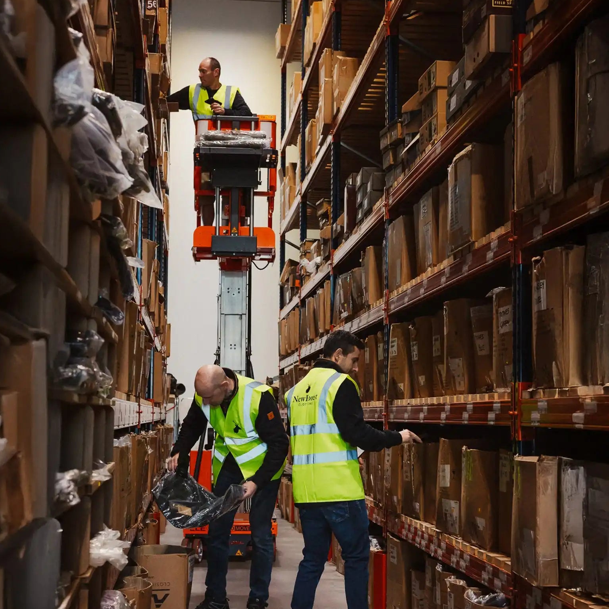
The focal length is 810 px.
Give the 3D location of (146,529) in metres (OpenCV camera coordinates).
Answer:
(-1.37, 1.95, 7.04)

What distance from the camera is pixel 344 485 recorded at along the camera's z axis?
4.84 meters

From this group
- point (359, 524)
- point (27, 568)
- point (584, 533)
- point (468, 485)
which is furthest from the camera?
point (359, 524)

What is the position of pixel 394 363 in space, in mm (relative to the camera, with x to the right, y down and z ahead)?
(629, 415, 5704)

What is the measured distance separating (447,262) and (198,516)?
2.43 metres

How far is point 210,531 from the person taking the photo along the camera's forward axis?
18.9 feet

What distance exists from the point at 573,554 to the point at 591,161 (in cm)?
143

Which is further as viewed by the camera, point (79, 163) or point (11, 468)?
point (79, 163)

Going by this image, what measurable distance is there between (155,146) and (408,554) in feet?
13.6

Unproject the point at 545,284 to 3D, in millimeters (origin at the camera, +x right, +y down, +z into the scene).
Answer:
(945, -79, 3190)

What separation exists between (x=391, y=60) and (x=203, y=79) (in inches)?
154

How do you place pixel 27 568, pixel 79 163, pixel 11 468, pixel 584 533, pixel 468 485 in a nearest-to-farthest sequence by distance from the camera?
pixel 11 468 → pixel 27 568 → pixel 79 163 → pixel 584 533 → pixel 468 485

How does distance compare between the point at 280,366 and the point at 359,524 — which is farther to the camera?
the point at 280,366

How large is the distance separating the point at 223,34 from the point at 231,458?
1115cm

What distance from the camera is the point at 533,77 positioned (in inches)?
130

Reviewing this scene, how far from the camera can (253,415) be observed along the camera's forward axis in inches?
229

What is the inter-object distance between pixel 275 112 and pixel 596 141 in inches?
516

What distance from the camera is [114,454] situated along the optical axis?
387 centimetres

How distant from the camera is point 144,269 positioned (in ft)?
20.3

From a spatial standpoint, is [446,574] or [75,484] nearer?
[75,484]

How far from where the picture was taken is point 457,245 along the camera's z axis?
169 inches

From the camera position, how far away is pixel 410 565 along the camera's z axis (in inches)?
215

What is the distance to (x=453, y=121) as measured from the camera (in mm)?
4490
